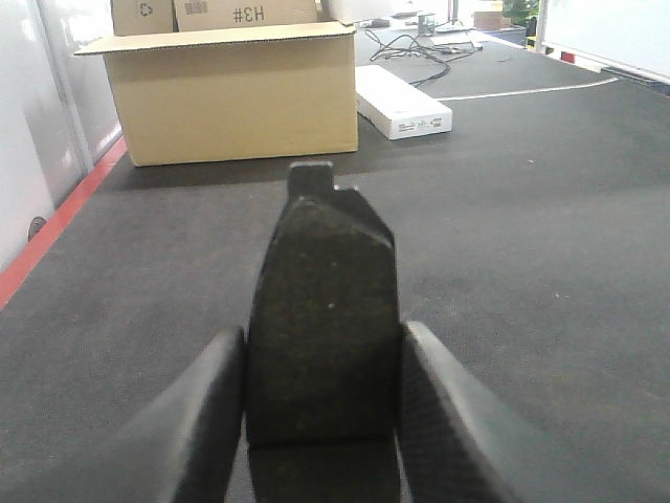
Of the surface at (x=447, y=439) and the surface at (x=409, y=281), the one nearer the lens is the surface at (x=447, y=439).
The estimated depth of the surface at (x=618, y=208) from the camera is 74.6 centimetres.
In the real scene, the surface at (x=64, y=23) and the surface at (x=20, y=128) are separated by 33.2 centimetres, point to point.
